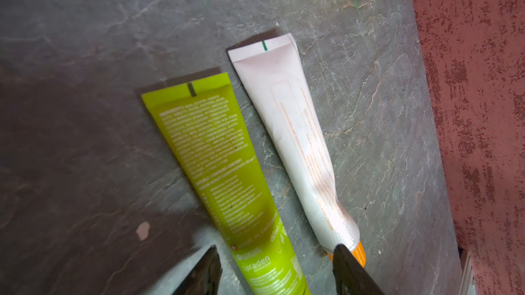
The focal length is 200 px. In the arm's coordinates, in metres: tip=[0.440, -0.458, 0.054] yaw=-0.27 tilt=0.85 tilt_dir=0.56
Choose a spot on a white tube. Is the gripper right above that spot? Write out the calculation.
White tube: at (298, 140)
Where the gripper would land: (270, 251)
Offset right in the picture: about 0.028 m
Offset up in the picture: about 0.056 m
Picture right, in the arm's axes = (cos(yaw), sin(yaw)) = (cos(-0.27), sin(-0.27)) = (0.964, -0.267)
Picture up, in the arm's axes = (-sin(yaw), cos(yaw)) = (0.267, 0.964)
Move = offset right * picture right + offset up * picture up = 0.028 * (0.964, -0.267) + 0.056 * (0.267, 0.964) = (0.042, 0.047) m
New position = tip + move = (0.440, -0.458) + (0.042, 0.047) = (0.482, -0.411) m
Length of the move = sqrt(0.042^2 + 0.047^2) = 0.063 m
Lined up (within 0.02 m)? 0.063 >= 0.02, so no
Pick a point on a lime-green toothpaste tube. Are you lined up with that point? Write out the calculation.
Lime-green toothpaste tube: at (218, 165)
Where the gripper would land: (270, 251)
Offset right in the picture: about -0.025 m
Offset up in the picture: about 0.042 m
Picture right, in the arm's axes = (cos(yaw), sin(yaw)) = (cos(-0.27), sin(-0.27)) = (0.964, -0.267)
Picture up, in the arm's axes = (-sin(yaw), cos(yaw)) = (0.267, 0.964)
Move = offset right * picture right + offset up * picture up = -0.025 * (0.964, -0.267) + 0.042 * (0.267, 0.964) = (-0.013, 0.047) m
New position = tip + move = (0.440, -0.458) + (-0.013, 0.047) = (0.427, -0.411) m
Length of the move = sqrt((-0.013)^2 + 0.047^2) = 0.049 m
Lined up (within 0.02 m)? 0.049 >= 0.02, so no
